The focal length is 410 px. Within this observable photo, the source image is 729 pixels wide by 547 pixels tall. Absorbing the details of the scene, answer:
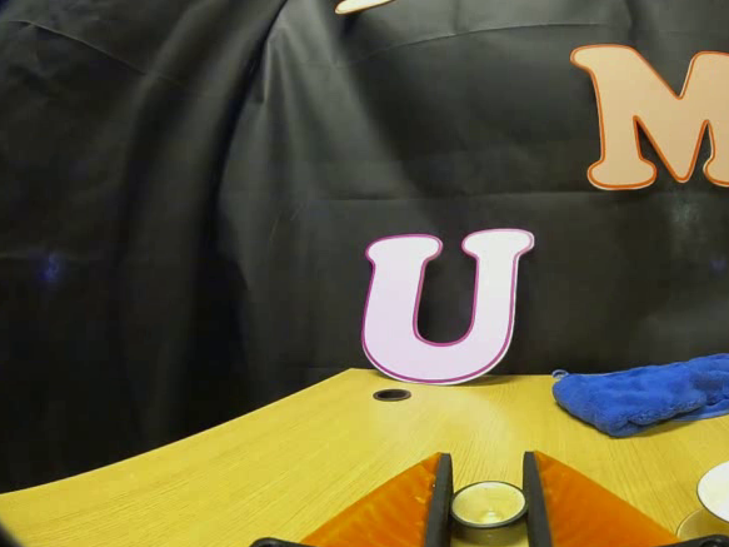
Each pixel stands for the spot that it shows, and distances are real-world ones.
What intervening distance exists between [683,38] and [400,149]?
2.070 ft

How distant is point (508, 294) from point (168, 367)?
0.576 m

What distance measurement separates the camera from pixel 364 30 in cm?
75.6

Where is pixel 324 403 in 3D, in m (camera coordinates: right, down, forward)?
(-0.061, 0.189, 0.501)

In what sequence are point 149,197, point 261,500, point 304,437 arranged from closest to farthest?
1. point 261,500
2. point 304,437
3. point 149,197

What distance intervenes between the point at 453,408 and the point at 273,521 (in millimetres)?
307

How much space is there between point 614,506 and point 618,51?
2.615 ft

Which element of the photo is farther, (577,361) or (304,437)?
(577,361)

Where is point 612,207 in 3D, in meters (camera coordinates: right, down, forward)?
(0.396, -0.128, 0.553)

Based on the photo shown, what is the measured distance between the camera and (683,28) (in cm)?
45.9

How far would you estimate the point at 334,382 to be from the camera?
61.2 centimetres

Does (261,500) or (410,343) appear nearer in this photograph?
(261,500)

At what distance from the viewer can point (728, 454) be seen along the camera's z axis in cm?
19.9

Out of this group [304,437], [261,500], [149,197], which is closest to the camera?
[261,500]

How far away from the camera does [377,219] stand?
0.719 m

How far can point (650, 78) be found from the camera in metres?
0.498

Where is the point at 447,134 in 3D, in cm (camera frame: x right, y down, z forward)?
(13.7, -28.7, 67.8)

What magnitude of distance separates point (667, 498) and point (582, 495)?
0.191 metres

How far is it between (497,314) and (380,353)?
201mm

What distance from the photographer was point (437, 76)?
68.2cm

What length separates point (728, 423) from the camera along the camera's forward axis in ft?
0.836

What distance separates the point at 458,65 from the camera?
0.664 metres

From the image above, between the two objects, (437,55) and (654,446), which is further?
(437,55)
